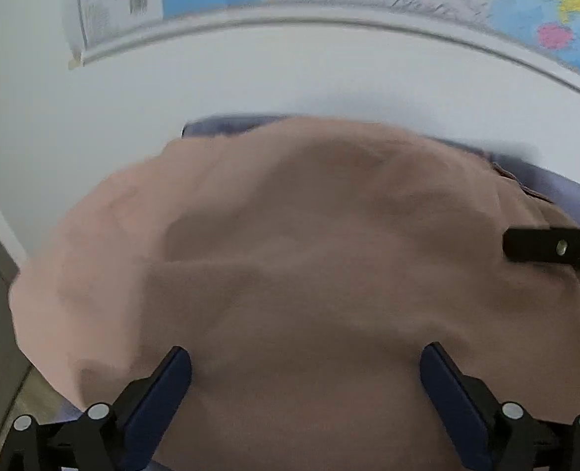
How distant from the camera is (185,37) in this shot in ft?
0.956

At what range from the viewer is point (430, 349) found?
0.091 meters

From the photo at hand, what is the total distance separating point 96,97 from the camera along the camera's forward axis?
1.145ft

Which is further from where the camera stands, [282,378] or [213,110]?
[213,110]

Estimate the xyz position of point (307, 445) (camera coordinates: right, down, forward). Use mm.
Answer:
(5, 65, 80)

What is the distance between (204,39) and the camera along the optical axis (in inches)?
11.36

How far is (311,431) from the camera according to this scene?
0.083 meters

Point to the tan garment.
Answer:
(328, 281)

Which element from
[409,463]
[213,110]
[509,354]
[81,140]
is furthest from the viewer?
[81,140]

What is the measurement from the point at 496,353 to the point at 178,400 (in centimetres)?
11.9

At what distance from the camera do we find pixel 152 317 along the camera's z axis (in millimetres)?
121

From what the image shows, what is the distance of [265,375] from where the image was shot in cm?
9.9

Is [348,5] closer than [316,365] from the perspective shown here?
No

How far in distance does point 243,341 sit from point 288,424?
3.4cm

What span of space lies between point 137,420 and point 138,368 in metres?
0.047

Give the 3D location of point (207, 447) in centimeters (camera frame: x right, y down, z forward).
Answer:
(-2.8, 6.9, 8.1)

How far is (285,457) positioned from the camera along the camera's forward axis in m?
0.078

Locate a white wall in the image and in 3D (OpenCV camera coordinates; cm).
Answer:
(253, 68), at (-4.1, -18.1, 29.7)

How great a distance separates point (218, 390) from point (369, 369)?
5.4cm
